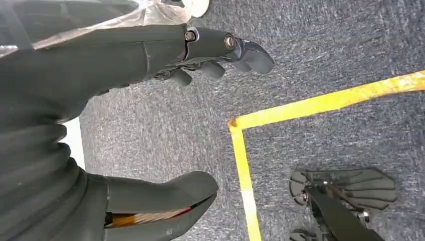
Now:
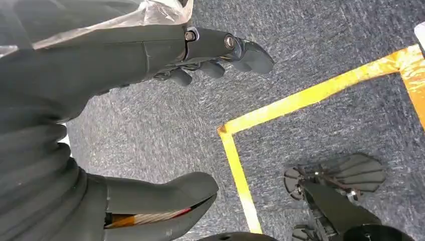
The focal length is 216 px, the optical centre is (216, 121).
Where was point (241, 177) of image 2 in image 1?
[246, 174]
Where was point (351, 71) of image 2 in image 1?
[379, 81]
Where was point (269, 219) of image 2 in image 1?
[269, 219]
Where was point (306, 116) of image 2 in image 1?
[322, 122]
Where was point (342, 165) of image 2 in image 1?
[352, 178]
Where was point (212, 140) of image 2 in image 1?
[221, 133]
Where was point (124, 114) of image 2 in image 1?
[135, 93]
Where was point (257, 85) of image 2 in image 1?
[275, 82]
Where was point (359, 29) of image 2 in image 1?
[396, 37]
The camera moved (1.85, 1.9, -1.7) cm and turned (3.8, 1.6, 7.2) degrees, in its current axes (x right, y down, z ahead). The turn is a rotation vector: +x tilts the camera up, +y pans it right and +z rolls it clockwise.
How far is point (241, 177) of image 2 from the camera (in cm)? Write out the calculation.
In image 1: (246, 174)
Lens distortion: small
Corrected for the turn = (246, 174) rotated by (-3.8, -1.6, -7.2) degrees = (248, 185)
Disparity in y = 185 - 177 = 8 px, too small to triangulate
Depth ≈ 70.3 cm
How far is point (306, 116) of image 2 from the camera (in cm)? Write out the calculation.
In image 1: (322, 122)
Lens distortion: small
Corrected for the turn = (322, 122) rotated by (-3.8, -1.6, -7.2) degrees = (315, 123)
Disparity in x = 315 - 306 = 9 px, too small to triangulate
Depth ≈ 58.8 cm
